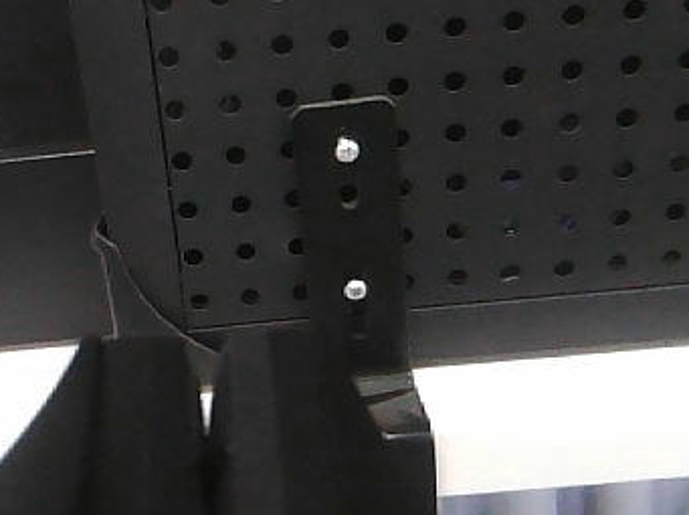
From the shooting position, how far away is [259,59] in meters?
0.272

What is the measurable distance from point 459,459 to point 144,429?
0.743ft

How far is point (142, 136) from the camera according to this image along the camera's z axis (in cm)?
27.8

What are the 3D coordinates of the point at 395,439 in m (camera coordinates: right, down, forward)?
(0.014, 0.051, 0.298)

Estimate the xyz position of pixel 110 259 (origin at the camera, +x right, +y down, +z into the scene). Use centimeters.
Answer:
(-7.0, 0.1, 29.7)

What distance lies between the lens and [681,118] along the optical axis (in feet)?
0.974

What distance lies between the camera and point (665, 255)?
322 mm

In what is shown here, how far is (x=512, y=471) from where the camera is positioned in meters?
0.313

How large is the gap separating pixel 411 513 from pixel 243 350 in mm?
29

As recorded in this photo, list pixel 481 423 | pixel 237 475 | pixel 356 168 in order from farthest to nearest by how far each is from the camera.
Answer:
1. pixel 481 423
2. pixel 356 168
3. pixel 237 475

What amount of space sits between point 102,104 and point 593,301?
0.527 feet

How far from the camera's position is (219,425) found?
0.310 feet

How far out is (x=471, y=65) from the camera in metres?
0.281

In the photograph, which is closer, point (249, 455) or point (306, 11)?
point (249, 455)

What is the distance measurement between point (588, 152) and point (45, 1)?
202mm

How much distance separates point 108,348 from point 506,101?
0.201 metres

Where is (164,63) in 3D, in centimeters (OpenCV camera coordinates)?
(-4.9, -5.4, 27.0)

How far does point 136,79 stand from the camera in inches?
10.60

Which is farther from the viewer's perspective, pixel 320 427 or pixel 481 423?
pixel 481 423

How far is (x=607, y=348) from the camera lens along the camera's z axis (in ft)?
1.095

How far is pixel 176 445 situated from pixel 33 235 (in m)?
0.248

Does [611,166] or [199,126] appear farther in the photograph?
[611,166]

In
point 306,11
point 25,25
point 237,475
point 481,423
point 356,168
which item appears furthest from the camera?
point 25,25
